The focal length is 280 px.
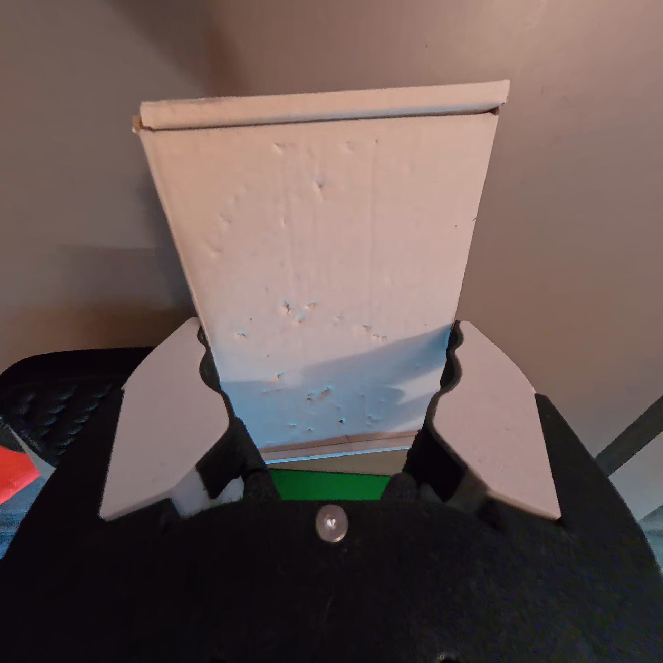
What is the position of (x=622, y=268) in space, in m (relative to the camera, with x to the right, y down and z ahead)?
(0.197, -0.042, 0.188)

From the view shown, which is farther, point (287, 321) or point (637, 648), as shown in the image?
point (287, 321)

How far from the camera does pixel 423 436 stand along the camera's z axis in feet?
0.25

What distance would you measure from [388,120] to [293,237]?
0.143ft

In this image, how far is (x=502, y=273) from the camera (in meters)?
0.18

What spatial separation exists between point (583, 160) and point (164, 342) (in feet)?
0.74

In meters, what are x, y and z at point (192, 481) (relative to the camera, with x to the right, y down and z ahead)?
(-0.031, 0.033, 0.061)

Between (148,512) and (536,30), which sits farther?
(536,30)

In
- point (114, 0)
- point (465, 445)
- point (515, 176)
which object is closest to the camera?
point (465, 445)

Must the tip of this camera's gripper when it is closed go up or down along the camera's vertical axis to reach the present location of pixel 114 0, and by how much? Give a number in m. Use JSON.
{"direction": "up", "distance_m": 0.119}

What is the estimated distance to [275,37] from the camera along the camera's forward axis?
0.381 feet

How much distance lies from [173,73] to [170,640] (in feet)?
0.59

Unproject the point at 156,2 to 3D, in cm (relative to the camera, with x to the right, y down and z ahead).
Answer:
(-6.8, -12.8, 10.8)

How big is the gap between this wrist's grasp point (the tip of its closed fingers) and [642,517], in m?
0.61

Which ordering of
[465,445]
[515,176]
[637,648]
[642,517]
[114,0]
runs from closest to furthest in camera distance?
[637,648]
[465,445]
[114,0]
[515,176]
[642,517]

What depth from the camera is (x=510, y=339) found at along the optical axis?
21.4 centimetres

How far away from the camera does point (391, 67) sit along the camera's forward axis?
0.12 metres

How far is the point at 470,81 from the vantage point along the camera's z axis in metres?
0.13

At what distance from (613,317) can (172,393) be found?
11.46 inches

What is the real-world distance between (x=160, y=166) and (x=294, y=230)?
4.1 cm

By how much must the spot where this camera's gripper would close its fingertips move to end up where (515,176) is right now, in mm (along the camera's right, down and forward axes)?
(101, -77, 8)

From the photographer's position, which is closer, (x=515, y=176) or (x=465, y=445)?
(x=465, y=445)

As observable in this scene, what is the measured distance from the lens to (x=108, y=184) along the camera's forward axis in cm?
13.9

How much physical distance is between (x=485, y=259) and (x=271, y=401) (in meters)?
0.16

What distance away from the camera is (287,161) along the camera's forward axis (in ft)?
0.27

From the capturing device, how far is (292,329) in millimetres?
113

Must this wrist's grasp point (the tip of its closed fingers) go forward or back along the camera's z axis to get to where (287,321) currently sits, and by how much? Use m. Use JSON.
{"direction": "back", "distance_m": 0.034}
